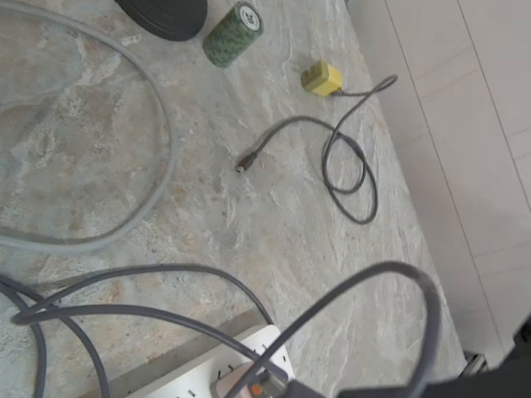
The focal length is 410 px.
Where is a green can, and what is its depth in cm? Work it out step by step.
Location: (237, 29)
Endpoints: (208, 58), (256, 10)
Apparent span = sqrt((256 - 208)**2 + (58 - 10)**2) = 68 px
Actual span ~ 7.5 cm
Distance = focal length * actual span / apparent span = 410 * 7.5 / 68 = 45.2 cm
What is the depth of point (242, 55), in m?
0.512
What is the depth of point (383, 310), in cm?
58.6
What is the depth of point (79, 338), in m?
0.291
